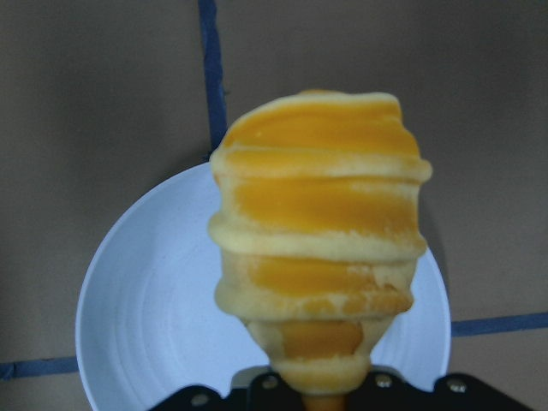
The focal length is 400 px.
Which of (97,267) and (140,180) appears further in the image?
(140,180)

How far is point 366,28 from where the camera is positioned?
0.734 ft

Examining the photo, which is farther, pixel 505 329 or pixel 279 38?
pixel 505 329

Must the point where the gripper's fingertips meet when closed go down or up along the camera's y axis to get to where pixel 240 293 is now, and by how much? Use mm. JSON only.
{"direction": "up", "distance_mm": 34}

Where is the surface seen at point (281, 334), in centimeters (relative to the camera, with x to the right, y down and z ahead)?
(0.1, 3.4, 10.6)

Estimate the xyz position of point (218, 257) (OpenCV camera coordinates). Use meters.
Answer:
(-0.033, 0.030, 0.229)

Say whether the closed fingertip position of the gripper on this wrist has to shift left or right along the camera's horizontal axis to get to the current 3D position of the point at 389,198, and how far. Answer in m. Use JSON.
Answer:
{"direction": "right", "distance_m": 0.019}

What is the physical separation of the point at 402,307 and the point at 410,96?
155 mm

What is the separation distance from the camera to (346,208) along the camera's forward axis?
10.4 centimetres

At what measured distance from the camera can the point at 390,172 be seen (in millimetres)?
108

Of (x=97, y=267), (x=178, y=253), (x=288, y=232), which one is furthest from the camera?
(x=178, y=253)

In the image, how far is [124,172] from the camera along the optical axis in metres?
0.228

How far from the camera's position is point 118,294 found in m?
0.220

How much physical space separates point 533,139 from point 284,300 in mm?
208

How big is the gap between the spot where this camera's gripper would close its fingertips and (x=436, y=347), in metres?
0.101

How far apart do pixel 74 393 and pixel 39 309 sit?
56 millimetres

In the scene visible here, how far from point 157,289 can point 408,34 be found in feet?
0.668

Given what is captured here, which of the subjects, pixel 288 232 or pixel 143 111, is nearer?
pixel 288 232

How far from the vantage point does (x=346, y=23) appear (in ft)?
0.732

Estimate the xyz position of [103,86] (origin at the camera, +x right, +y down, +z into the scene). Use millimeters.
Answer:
(-96, -67, 222)

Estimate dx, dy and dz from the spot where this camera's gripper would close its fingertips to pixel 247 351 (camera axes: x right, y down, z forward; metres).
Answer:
(-0.028, 0.029, 0.075)

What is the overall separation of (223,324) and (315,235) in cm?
15.1

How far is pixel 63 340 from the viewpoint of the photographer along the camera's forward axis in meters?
0.238

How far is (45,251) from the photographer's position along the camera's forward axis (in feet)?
0.761

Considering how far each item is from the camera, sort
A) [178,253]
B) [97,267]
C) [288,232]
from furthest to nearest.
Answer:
1. [178,253]
2. [97,267]
3. [288,232]

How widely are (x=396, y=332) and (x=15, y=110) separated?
253 millimetres

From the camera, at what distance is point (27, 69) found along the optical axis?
0.220 m
